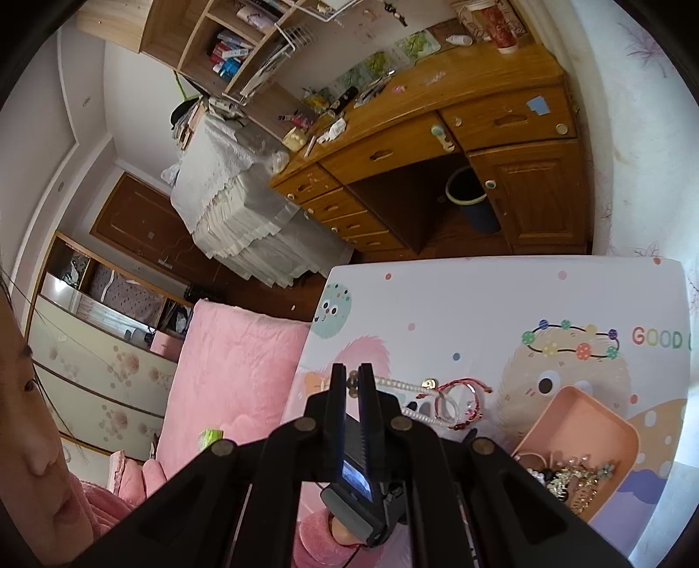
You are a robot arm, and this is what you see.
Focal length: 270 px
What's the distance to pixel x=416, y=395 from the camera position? 0.349 metres
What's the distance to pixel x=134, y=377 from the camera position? 2.090 metres
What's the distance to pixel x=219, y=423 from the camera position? 0.983 metres
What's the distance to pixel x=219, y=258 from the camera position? 2.263 metres
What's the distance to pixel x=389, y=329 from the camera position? 0.428 metres
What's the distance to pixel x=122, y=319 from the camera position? 2.312 metres
